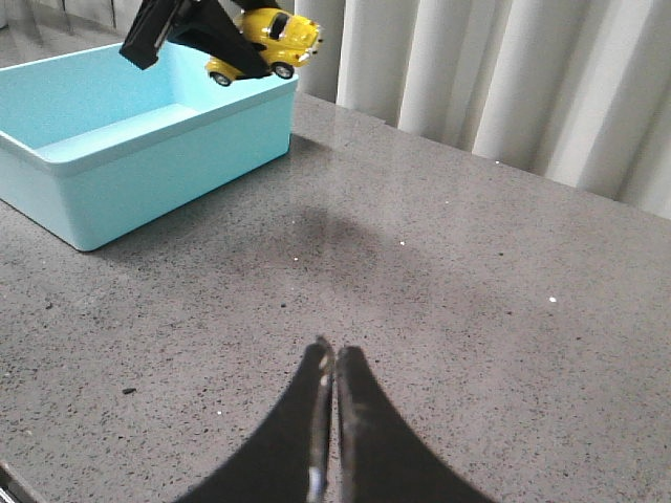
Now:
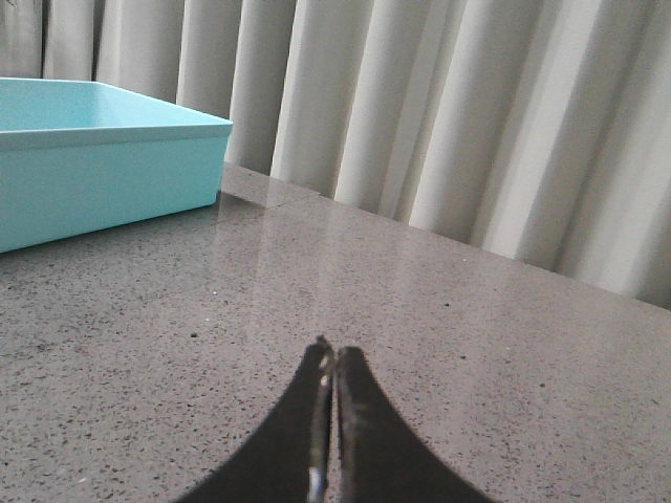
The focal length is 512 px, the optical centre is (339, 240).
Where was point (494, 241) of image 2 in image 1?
[559, 165]
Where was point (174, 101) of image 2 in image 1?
hidden
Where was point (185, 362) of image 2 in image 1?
[279, 332]
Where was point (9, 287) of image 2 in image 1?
[139, 268]
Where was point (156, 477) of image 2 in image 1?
hidden
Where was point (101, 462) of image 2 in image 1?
[230, 423]
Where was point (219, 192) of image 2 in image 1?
[290, 135]
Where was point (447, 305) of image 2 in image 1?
[501, 254]
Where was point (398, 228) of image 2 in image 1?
[461, 160]
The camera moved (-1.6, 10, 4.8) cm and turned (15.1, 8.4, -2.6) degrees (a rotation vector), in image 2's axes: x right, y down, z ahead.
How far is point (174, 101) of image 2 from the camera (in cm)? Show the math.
Same point in image 1: hidden, so can't triangulate
Depth ~ 89.6 cm
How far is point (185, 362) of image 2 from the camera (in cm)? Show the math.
Same point in image 1: (279, 332)
Lens distortion: small
With the camera's turn undone = (279, 332) rotated by (-15.1, -8.4, 2.6) degrees = (184, 482)
Disparity in y = 482 - 362 = 120 px
Pixels from centre = 482 - 240 = 242 px
Depth = (focal length * move down - pixels from centre * move ahead) / disparity = (512 * 10 - 242 * 4.8) / 120 = (5120 - 1161.6) / 120 = 3958.4 / 120 = 33.0 cm
